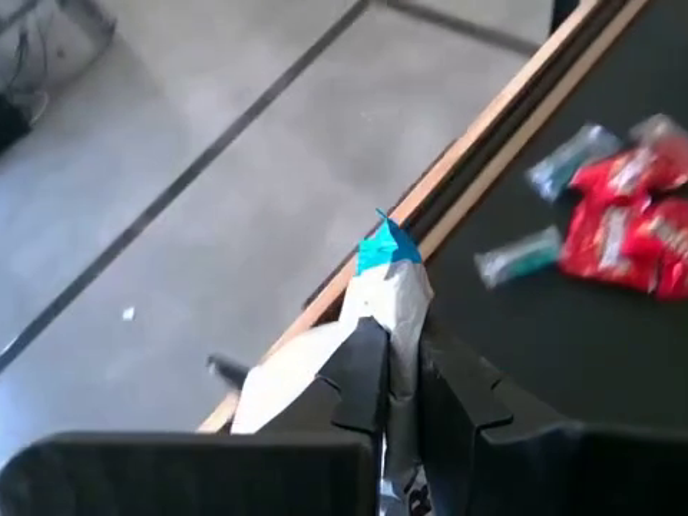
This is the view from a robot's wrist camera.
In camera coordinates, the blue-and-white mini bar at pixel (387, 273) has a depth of 103 mm.
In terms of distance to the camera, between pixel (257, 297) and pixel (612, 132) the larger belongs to pixel (257, 297).
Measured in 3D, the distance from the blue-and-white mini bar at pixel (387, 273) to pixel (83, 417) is 1732 mm.
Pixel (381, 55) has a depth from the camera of 1871 mm.
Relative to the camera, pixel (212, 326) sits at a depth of 1519 mm.
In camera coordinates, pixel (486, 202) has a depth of 439 mm.
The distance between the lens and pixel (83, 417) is 1516 mm.
